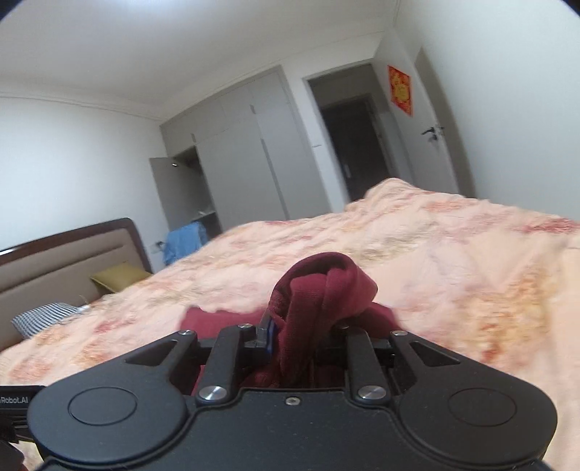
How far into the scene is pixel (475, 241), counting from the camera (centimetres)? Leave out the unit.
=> 35
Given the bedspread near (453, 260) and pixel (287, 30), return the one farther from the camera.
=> pixel (287, 30)
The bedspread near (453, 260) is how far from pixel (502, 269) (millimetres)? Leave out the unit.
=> 82
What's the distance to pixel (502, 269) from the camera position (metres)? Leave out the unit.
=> 0.26
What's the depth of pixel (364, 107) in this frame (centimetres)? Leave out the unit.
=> 385
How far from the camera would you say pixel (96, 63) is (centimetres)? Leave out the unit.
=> 157
